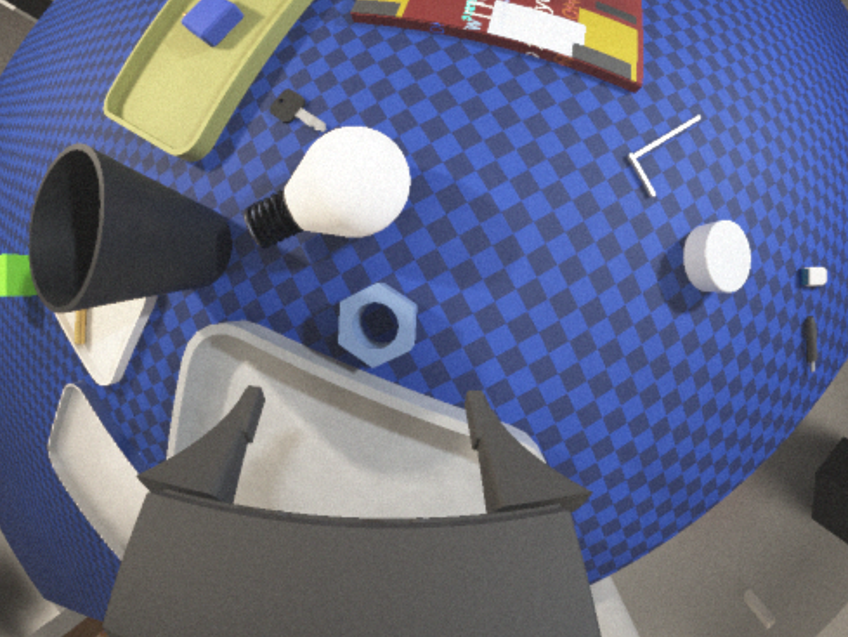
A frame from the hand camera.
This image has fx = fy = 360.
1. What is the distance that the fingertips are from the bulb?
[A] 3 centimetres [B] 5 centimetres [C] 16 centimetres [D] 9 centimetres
[D]
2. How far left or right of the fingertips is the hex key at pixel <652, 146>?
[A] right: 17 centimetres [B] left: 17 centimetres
[A]
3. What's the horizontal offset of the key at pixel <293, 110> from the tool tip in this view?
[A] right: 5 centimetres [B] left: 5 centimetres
[B]
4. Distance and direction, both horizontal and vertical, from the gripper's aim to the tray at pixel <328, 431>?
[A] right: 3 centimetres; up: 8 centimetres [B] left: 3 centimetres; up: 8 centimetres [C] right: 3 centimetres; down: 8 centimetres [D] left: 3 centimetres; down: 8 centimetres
[D]
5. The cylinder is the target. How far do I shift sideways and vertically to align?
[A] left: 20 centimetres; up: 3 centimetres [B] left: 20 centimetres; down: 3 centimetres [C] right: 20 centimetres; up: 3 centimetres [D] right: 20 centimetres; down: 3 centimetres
[C]
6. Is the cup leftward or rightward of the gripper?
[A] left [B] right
[A]
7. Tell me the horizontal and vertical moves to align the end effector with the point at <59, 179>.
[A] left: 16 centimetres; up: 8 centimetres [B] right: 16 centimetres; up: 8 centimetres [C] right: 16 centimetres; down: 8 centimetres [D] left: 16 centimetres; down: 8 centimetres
[A]
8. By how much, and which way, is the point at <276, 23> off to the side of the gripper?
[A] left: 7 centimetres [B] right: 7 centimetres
[A]
